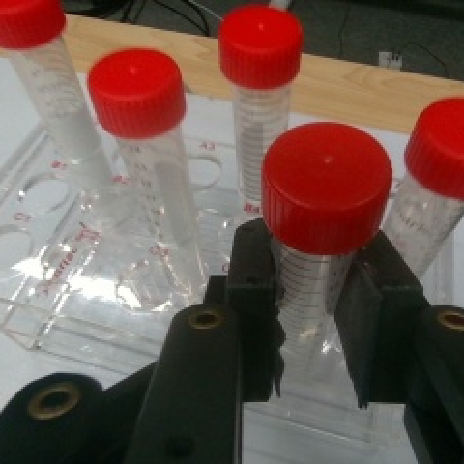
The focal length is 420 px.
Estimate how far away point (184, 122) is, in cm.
26.9
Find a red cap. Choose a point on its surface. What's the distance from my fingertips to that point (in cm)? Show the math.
Where the fingertips would meet: pixel (297, 255), depth ≈ 11.2 cm
Red cap: pixel (325, 165), depth ≈ 5.5 cm
Forward = object depth - fingertip depth = 5.5 - 11.2 = -5.7 cm
Right of the fingertips ≈ -0.1 cm
Down from the fingertips ≈ -1.5 cm
Total distance = √(forward² + right² + down²) = √((-5.7)² + (-0.1)² + (-1.5)²) = 5.9 cm
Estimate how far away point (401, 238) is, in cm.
9.5
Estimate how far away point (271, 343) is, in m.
0.08
